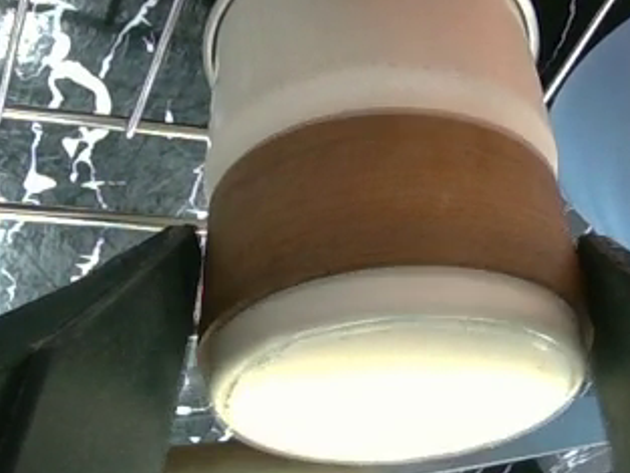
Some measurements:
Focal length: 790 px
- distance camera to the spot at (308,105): 12.5 cm
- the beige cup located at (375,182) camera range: 11.7 cm
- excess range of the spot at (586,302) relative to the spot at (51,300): 2.7 cm
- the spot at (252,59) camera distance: 13.8 cm
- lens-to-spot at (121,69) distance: 21.0 cm
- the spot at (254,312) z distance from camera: 11.5 cm
